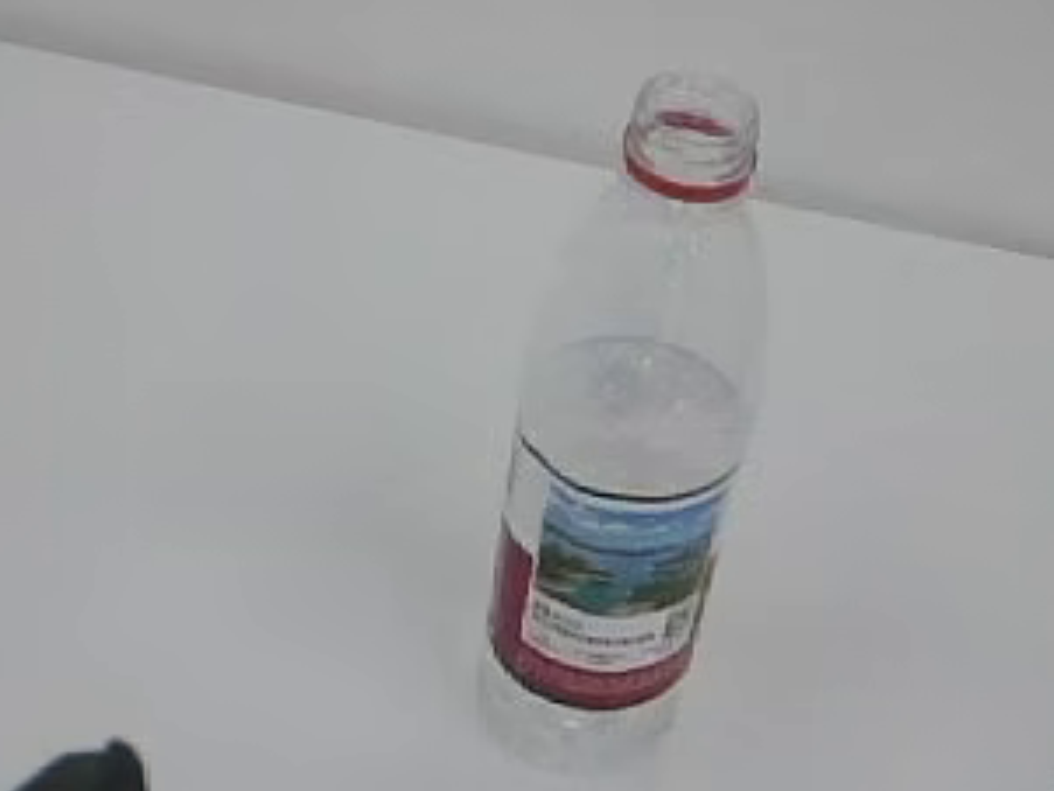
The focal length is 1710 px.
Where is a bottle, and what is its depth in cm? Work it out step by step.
Pixel: (642, 379)
Edges: (518, 393), (745, 450)
Apparent size = sqrt((745 - 518)^2 + (450 - 393)^2) = 234 px
True size: about 6.0 cm
Distance from the camera = focal length * true size / apparent size = 1710 * 6.0 / 234 = 43.8 cm
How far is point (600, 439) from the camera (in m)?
0.42
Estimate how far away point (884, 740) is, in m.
0.54
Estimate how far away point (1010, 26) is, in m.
0.69
